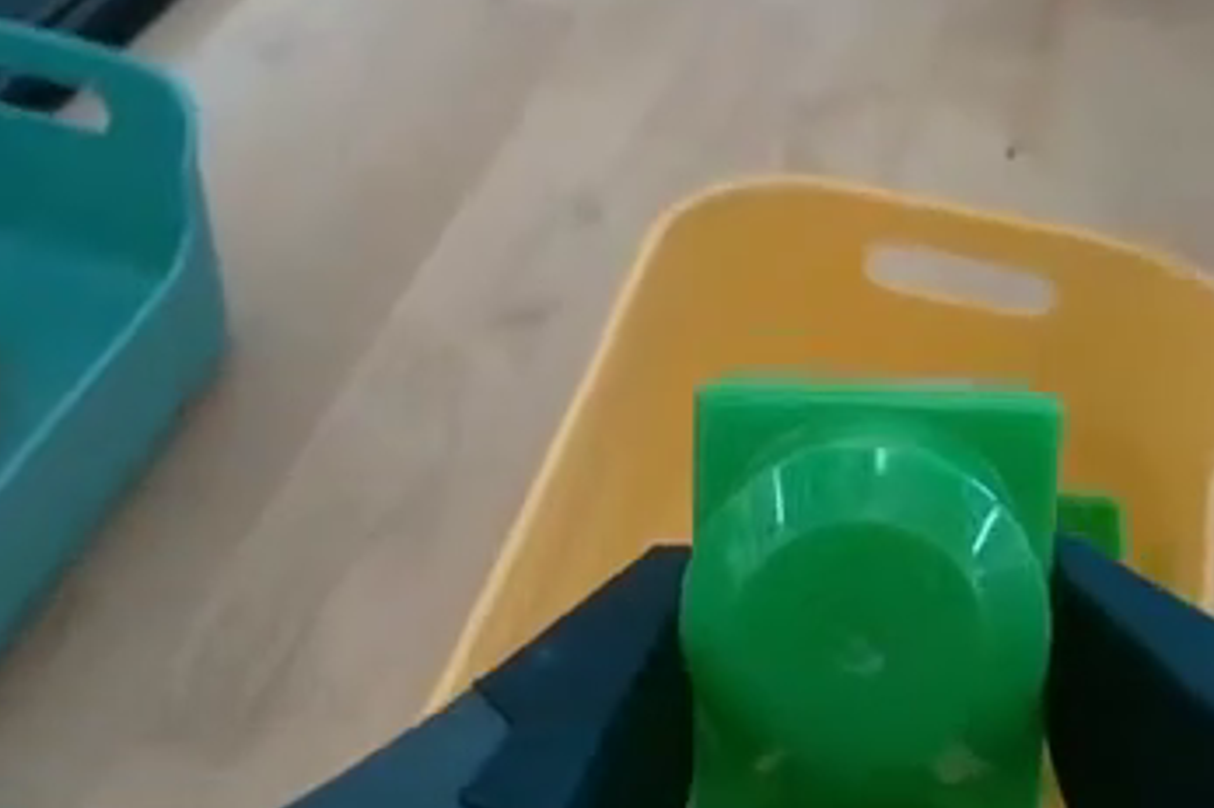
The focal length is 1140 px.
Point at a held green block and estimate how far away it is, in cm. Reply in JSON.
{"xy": [862, 599], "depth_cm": 8.3}
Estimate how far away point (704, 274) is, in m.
0.28
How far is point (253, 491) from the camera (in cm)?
30.8
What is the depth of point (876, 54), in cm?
44.4
